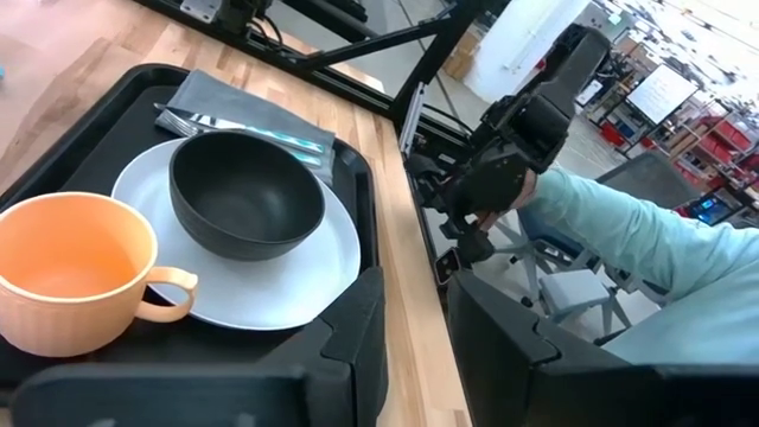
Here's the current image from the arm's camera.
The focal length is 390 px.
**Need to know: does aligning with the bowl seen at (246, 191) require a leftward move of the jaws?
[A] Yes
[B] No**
A

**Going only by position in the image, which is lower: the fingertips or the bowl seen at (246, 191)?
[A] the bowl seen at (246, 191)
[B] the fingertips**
B

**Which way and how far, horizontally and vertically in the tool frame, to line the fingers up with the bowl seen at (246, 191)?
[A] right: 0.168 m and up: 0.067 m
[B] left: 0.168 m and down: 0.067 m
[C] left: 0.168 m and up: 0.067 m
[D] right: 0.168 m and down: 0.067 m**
B

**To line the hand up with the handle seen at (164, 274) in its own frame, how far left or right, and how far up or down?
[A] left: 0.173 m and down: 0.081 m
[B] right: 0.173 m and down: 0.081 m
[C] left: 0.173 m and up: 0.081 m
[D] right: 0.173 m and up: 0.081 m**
A

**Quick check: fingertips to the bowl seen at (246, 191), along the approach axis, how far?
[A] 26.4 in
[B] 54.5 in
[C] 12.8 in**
C

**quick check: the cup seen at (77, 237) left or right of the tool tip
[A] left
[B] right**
A

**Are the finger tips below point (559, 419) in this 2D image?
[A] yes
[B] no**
B

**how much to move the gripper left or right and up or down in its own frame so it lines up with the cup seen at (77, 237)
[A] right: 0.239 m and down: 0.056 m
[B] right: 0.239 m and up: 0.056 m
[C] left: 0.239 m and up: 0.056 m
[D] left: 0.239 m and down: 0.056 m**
D

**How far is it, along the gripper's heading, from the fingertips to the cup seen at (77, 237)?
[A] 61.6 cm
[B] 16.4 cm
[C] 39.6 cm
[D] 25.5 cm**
B

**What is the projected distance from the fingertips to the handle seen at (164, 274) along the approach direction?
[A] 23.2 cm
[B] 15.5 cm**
B

